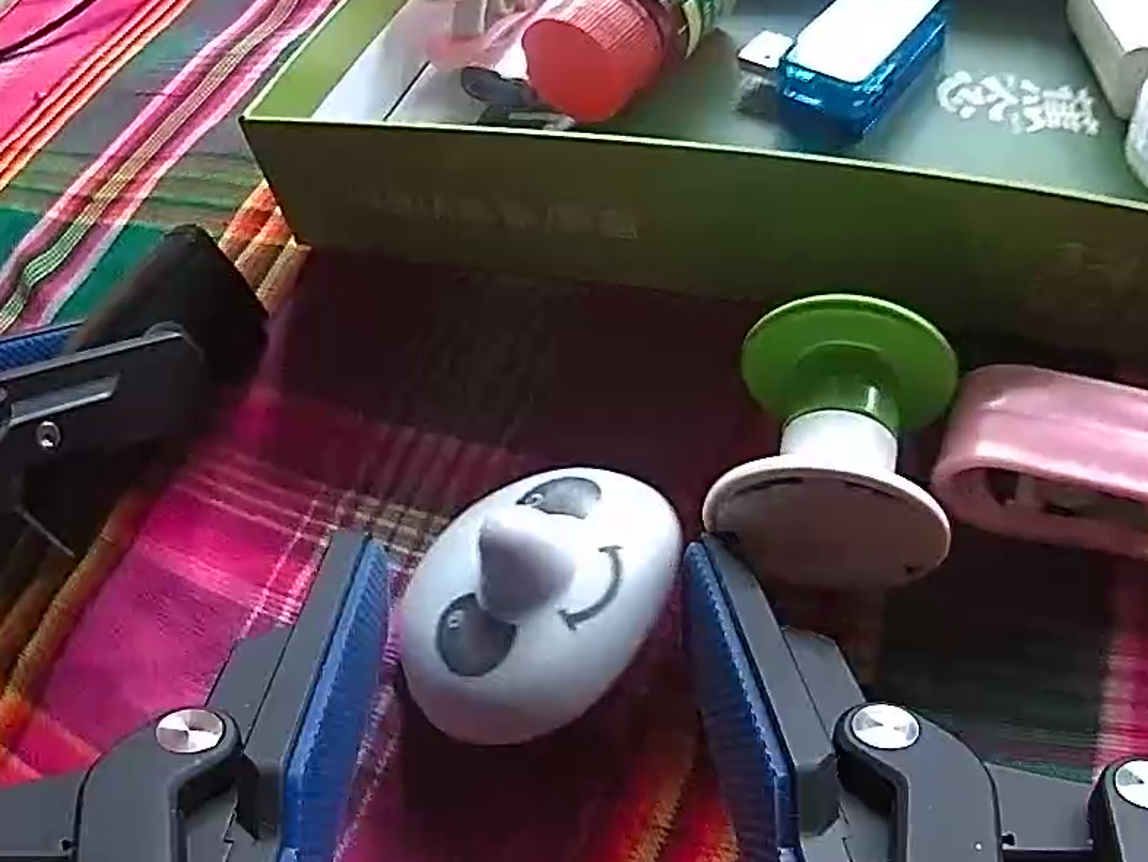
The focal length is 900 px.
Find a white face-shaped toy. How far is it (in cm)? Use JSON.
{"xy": [541, 617], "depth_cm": 10.7}
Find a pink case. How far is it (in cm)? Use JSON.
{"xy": [1096, 463], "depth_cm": 10.4}
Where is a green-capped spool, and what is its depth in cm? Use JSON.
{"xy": [840, 434], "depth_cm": 11.4}
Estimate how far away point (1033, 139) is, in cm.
17.4
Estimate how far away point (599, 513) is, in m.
0.116
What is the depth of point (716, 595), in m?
0.103
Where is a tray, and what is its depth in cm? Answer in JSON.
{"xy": [825, 243], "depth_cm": 14.2}
